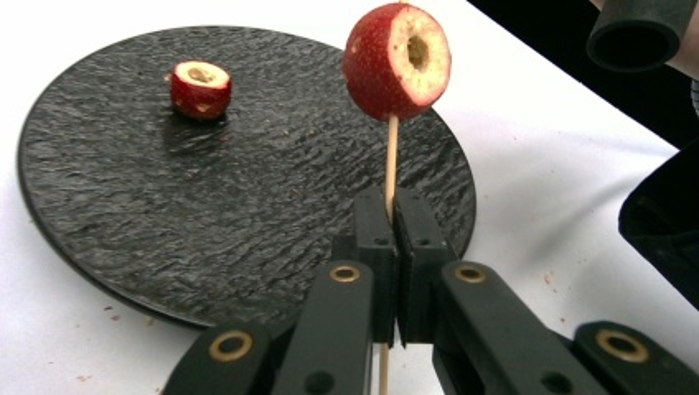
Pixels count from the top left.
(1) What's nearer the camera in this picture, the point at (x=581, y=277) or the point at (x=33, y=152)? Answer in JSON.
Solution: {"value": "point at (x=33, y=152)"}
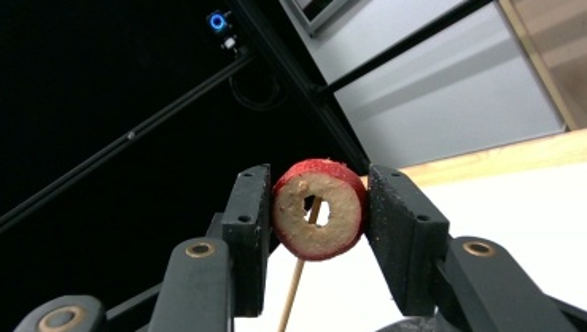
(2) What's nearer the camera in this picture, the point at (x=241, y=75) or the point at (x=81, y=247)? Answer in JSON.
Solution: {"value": "point at (x=81, y=247)"}
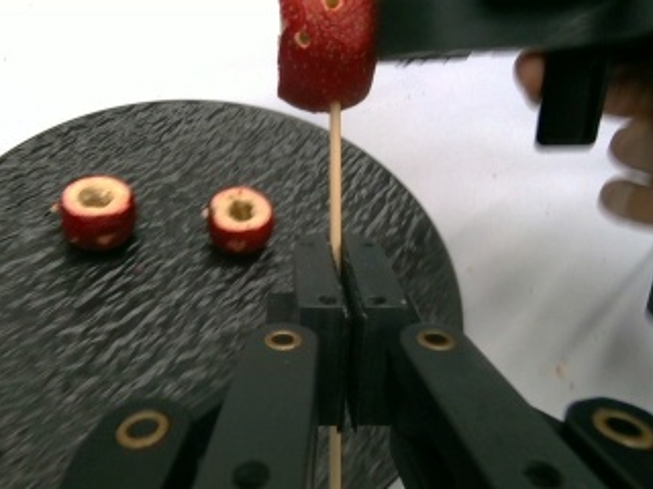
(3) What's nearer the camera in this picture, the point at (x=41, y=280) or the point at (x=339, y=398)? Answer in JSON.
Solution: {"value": "point at (x=339, y=398)"}
